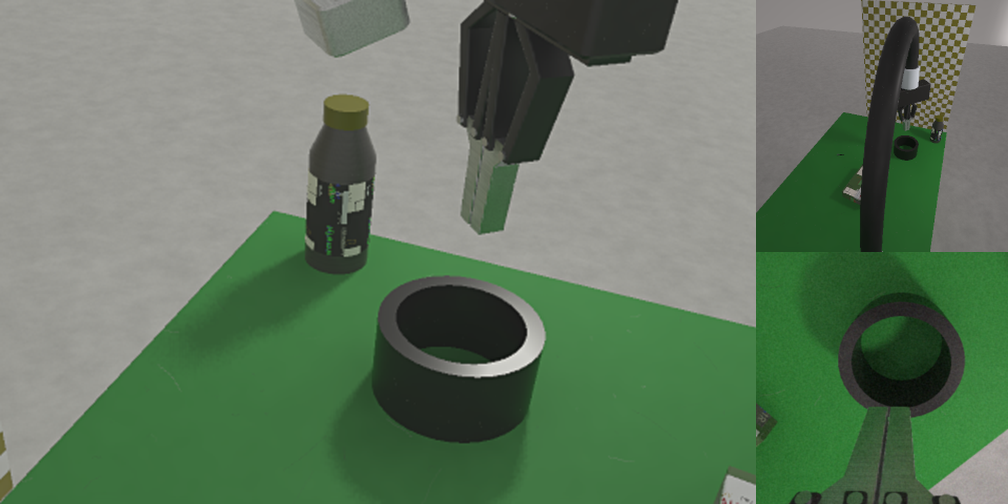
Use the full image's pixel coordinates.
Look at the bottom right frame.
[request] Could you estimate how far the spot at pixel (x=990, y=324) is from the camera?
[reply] Around 21.5 cm.
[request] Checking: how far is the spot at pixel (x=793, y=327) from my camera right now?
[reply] Around 23.1 cm.
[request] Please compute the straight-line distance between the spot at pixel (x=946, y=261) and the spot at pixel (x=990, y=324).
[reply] Around 7.0 cm.
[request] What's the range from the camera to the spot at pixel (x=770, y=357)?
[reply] Around 24.8 cm.
